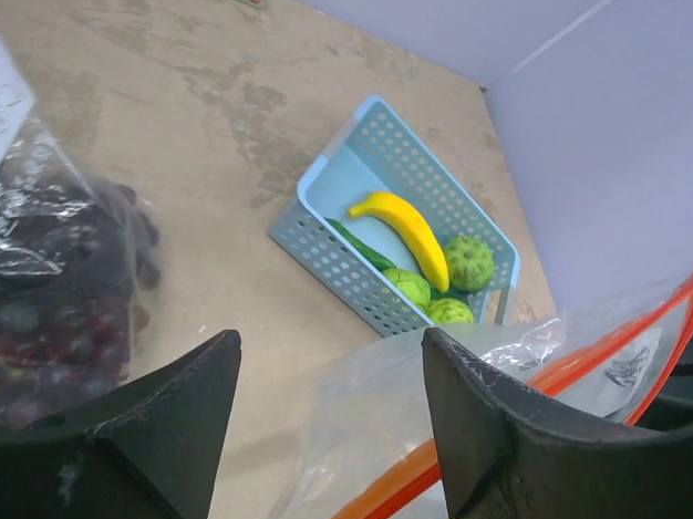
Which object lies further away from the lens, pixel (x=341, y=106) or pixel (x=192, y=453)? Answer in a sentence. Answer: My answer is pixel (x=341, y=106).
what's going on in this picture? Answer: a gripper is over a tan surface with a light blue basket holding a banana and some green produce, a clear bag of dark round fruit on the left, and a clear plastic bag with an orange-red edge on the right.
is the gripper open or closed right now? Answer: the gripper is open.
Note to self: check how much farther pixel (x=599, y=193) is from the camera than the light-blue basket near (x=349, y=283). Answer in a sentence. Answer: It's 12.3 inches deeper.
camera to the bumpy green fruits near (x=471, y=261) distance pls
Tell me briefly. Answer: Maybe 21.5 inches.
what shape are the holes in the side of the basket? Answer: small and round
